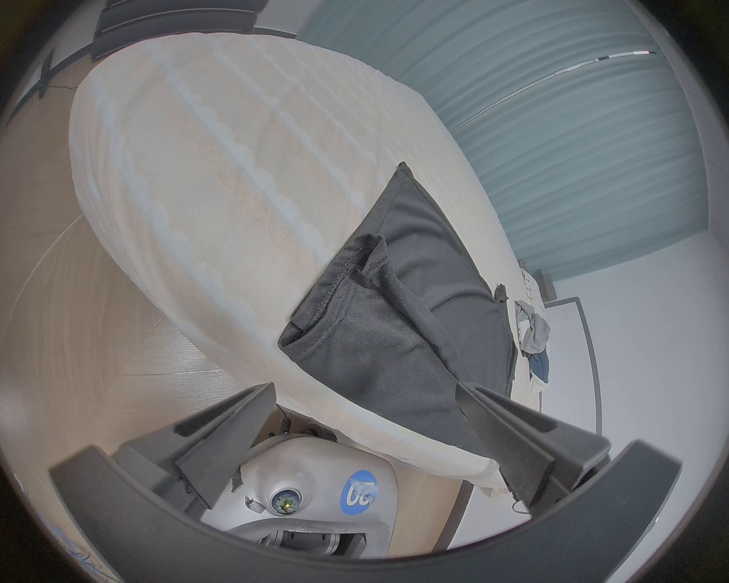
The camera sees the spot at pixel (357, 251) at a depth of 16.6 centimeters.
The z-distance from the camera to the spot at pixel (271, 455) is 23.9 centimeters.
The camera is separated from the spot at pixel (409, 312) by 17.9 centimeters.
